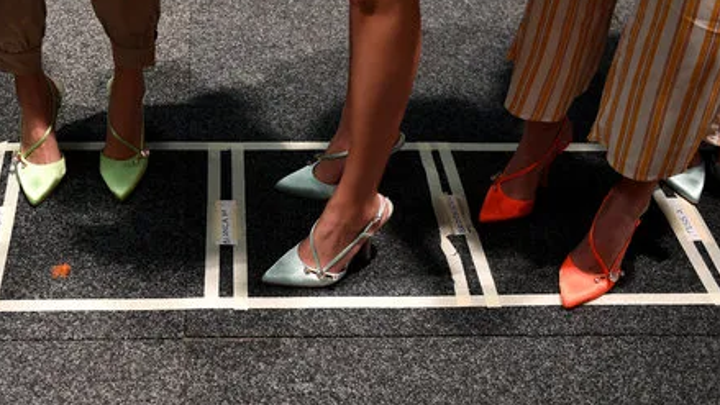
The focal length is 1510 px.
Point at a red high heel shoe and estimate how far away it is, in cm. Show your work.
Location: (592, 282)
Endpoints: (566, 307), (645, 209)
Apparent size = sqrt((645 - 566)^2 + (307 - 209)^2) = 126 px
Physical size ≈ 18.4 cm
Distance from the camera = focal length * physical size / apparent size = 1510 * 18.4 / 126 = 220.5 cm
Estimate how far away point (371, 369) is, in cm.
211.1
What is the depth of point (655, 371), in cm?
212.1
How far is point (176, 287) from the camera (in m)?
2.216
